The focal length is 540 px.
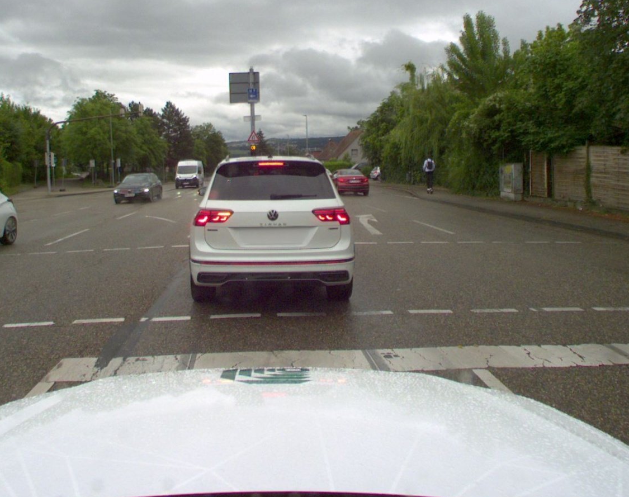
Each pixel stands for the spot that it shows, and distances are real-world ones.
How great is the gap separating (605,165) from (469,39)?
9.14 meters

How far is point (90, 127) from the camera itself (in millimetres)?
55543

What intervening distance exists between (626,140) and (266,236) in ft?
54.8

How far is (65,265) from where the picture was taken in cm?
875

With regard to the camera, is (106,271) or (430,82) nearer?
(106,271)

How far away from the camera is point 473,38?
75.3 ft

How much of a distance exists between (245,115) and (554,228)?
24377 mm

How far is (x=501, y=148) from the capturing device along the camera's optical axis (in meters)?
21.1

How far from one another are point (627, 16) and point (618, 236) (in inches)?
217

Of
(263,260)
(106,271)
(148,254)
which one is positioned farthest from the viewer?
(148,254)

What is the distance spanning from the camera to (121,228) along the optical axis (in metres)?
14.1

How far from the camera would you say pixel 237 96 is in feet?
113

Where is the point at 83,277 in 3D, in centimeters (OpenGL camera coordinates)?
(-337, -41, -769)

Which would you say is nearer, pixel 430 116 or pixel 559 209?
pixel 559 209

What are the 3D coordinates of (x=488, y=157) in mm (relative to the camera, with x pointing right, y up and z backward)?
(7142, 3874, -23243)

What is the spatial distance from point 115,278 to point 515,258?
6357 mm

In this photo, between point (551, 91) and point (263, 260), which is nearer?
point (263, 260)

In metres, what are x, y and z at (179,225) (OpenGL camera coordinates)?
(-3.66, 0.62, -14.34)

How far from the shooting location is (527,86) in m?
22.9

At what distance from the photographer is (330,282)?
223 inches

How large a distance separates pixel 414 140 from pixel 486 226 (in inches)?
795

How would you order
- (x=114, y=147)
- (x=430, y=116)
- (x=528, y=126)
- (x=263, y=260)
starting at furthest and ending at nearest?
(x=114, y=147)
(x=430, y=116)
(x=528, y=126)
(x=263, y=260)

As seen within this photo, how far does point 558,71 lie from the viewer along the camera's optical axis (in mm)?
18576
